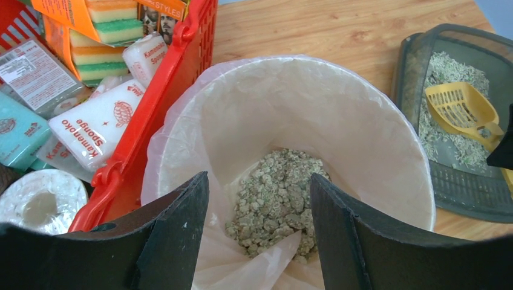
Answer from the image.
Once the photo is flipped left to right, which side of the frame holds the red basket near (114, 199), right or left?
right
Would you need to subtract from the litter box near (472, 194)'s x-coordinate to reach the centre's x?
yes
